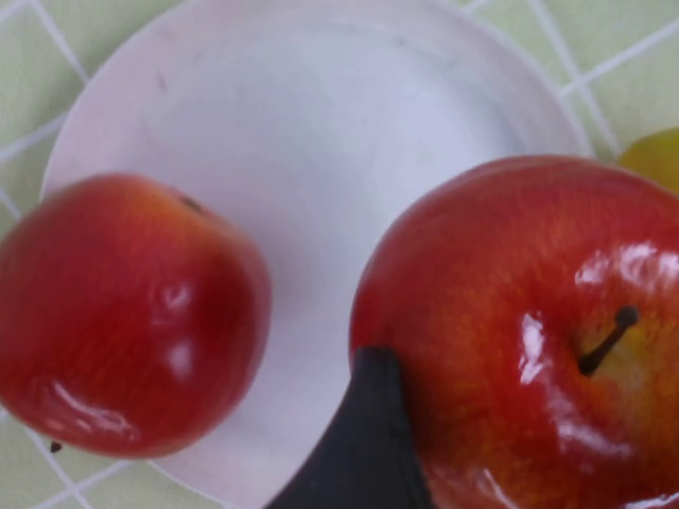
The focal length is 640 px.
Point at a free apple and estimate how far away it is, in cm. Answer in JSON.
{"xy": [122, 313], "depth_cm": 15.7}
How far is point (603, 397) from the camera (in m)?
0.10
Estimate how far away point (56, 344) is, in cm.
15.6
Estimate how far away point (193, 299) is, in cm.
16.4
